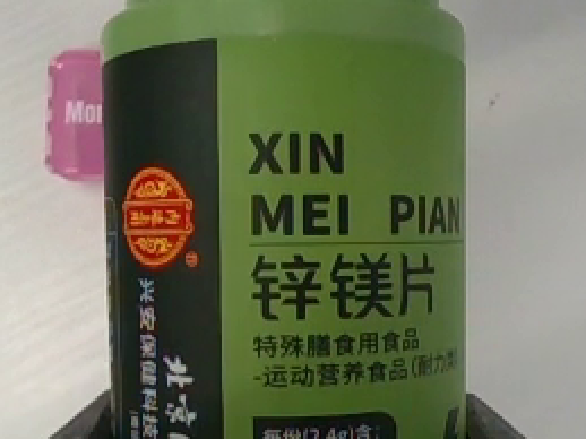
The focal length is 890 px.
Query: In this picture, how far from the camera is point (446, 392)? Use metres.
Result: 0.111 m
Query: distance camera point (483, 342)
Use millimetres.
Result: 288 mm
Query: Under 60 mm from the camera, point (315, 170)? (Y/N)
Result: N
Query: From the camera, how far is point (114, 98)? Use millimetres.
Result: 114 mm
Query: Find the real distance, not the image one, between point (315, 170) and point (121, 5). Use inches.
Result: 8.8 in
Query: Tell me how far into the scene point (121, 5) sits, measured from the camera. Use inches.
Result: 12.1 in
